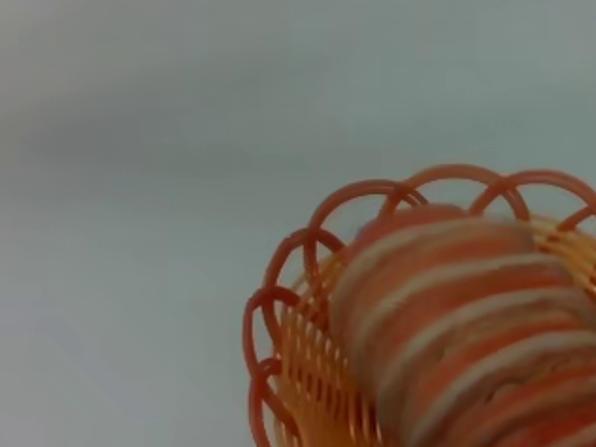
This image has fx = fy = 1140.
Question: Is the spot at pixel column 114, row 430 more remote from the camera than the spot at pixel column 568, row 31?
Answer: nope

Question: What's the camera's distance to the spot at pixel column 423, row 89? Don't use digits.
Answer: eighteen inches

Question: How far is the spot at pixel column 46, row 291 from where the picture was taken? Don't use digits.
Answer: fifteen inches

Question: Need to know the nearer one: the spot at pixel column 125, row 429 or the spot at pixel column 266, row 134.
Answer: the spot at pixel column 125, row 429

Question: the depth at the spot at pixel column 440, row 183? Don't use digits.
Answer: sixteen inches

